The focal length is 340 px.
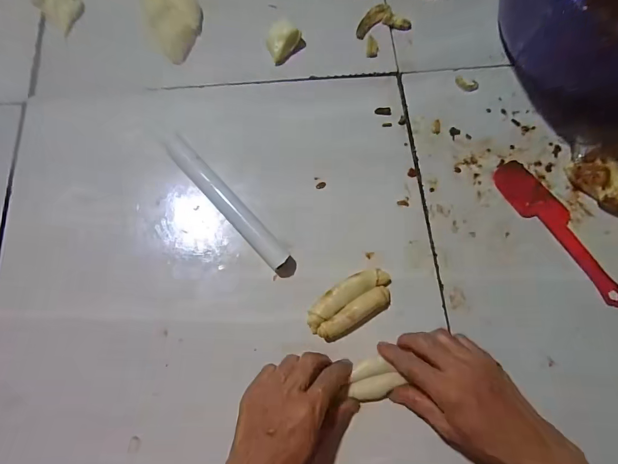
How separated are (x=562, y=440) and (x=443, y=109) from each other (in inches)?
14.79

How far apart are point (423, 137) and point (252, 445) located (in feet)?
1.286

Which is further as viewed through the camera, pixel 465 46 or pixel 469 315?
pixel 465 46

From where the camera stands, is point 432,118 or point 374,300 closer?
point 374,300

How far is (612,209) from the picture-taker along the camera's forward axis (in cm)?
41.6

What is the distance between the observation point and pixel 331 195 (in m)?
0.524

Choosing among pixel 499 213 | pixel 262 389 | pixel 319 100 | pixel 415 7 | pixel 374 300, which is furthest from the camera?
pixel 415 7

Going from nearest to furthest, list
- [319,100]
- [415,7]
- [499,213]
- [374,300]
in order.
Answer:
[374,300]
[499,213]
[319,100]
[415,7]

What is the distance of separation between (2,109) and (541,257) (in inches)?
27.31

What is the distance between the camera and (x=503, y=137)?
45.1 cm

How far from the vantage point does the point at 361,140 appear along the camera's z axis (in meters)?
0.511

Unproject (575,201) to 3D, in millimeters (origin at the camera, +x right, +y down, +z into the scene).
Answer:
(330, -37, 426)

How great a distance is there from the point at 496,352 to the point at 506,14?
1.447 ft

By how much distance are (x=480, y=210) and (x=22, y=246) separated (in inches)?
21.66

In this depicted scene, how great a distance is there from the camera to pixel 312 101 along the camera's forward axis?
49.6 cm

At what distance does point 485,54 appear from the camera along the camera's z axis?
1.957 feet

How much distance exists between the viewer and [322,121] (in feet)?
1.659

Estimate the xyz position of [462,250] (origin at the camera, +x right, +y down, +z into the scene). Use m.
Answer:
(0.183, 0.022, 0.408)

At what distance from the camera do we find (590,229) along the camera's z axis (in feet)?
1.384

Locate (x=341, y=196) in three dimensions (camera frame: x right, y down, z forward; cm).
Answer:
(4.9, -5.4, 52.3)

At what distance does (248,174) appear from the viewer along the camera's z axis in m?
0.490

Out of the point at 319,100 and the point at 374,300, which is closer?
the point at 374,300

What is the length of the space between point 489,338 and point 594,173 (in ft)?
0.794
